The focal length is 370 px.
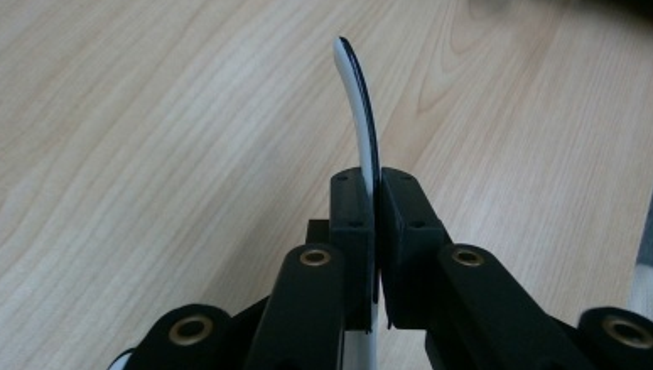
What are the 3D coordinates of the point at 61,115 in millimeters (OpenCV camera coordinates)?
(-119, -31, 167)

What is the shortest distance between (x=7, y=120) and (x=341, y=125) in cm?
14.9

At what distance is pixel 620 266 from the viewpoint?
17.0 cm

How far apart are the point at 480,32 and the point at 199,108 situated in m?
0.161

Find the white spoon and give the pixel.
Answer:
(360, 120)

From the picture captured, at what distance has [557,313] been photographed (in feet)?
0.523

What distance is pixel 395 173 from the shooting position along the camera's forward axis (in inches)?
4.35

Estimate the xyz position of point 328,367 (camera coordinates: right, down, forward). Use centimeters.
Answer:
(0.0, 2.5, 4.9)

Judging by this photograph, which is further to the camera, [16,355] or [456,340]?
[16,355]

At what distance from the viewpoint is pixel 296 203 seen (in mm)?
164

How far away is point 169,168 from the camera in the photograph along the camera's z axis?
0.164 metres

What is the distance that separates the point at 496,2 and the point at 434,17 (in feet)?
0.146

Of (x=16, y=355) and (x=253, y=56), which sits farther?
(x=253, y=56)

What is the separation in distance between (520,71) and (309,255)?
0.613ft

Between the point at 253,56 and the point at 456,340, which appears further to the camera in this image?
the point at 253,56

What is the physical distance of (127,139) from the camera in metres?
0.167

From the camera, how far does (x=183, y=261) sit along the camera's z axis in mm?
151

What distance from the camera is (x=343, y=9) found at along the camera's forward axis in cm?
20.5
